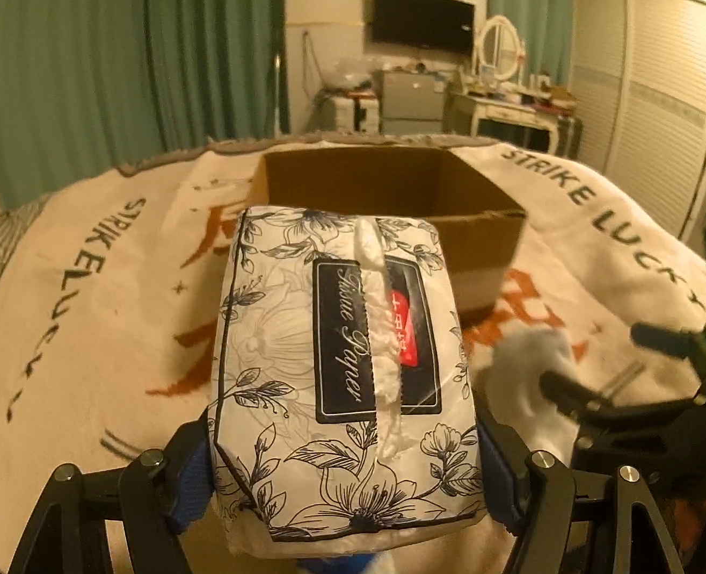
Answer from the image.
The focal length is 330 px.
| distance from camera to the open cardboard box @ (x=392, y=195) | 38 cm |
| camera-to-floral white tissue paper pack @ (x=342, y=367) distance | 9 cm |
| depth to the spot at pixel (x=405, y=83) | 162 cm |
| camera depth of the spot at pixel (x=503, y=486) | 7 cm |
